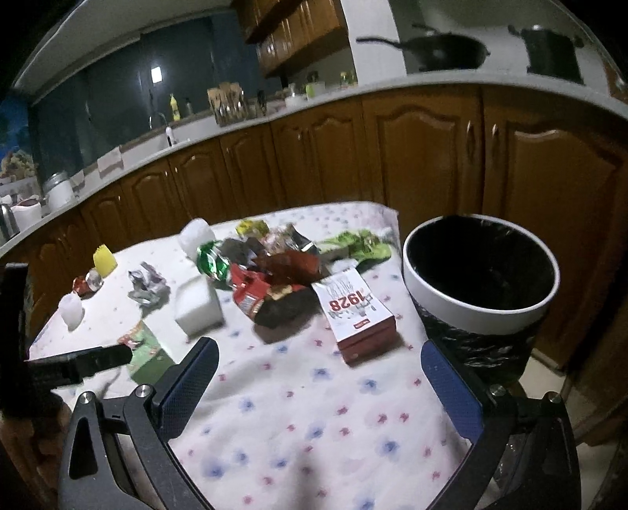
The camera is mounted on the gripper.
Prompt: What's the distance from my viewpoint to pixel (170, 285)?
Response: 34.9 cm

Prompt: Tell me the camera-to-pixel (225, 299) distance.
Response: 29.0 cm

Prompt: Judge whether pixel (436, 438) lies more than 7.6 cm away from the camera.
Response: yes

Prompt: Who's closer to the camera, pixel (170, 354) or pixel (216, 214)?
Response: pixel (170, 354)

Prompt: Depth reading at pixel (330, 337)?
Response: 21.3 cm

